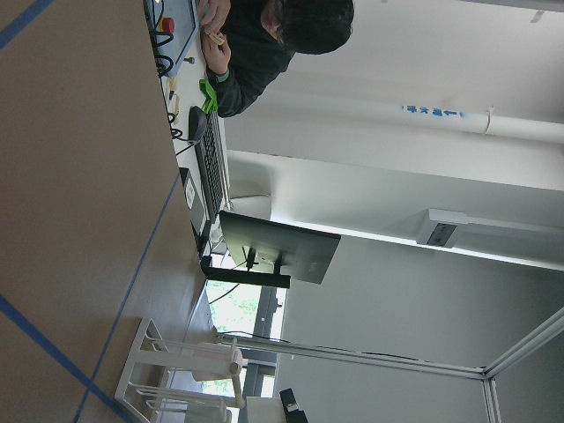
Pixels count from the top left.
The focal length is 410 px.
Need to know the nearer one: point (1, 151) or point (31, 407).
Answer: point (1, 151)
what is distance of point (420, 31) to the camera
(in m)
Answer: 2.407
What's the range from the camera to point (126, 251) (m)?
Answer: 0.590
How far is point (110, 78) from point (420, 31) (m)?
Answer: 2.360
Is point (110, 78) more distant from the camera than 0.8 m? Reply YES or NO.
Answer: NO
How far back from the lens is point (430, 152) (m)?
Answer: 2.451
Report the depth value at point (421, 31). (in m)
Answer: 2.407
